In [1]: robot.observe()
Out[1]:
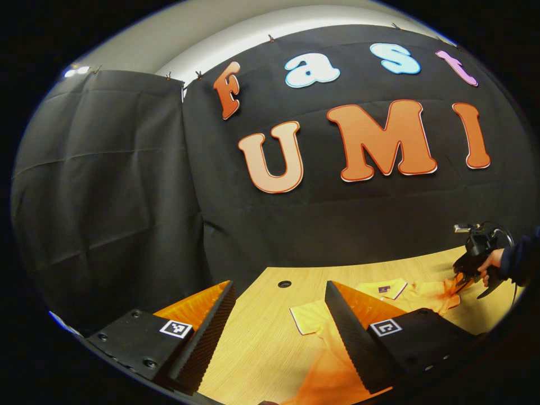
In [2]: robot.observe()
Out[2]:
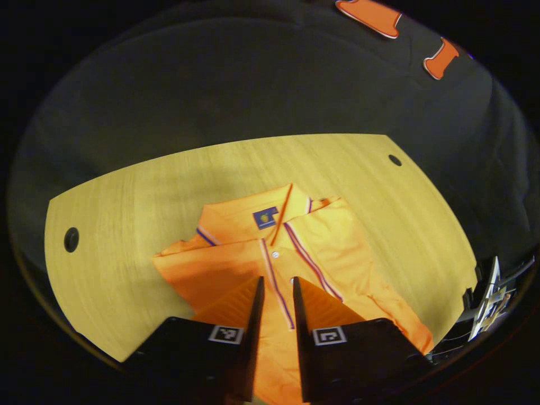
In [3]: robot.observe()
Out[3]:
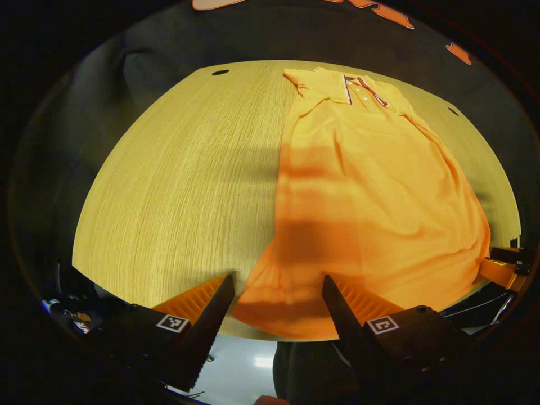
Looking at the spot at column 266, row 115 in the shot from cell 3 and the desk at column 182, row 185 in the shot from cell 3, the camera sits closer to the desk at column 182, row 185 in the shot from cell 3.
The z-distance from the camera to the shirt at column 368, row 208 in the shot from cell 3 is 166 mm.
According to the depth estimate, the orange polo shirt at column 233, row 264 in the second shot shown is 212 mm from the camera.
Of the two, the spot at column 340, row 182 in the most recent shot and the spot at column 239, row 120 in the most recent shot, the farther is the spot at column 239, row 120 in the most recent shot.
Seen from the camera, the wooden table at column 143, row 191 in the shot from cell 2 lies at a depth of 268 mm.
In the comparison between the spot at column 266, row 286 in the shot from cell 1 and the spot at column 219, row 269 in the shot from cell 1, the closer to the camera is the spot at column 266, row 286 in the shot from cell 1.
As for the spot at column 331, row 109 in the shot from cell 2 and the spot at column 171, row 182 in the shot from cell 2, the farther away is the spot at column 331, row 109 in the shot from cell 2.
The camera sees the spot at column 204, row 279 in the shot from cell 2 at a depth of 197 mm.
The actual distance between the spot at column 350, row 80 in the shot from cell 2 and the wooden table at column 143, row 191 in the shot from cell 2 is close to 496 mm.
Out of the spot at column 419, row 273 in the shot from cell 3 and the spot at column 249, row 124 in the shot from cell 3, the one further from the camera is the spot at column 249, row 124 in the shot from cell 3.
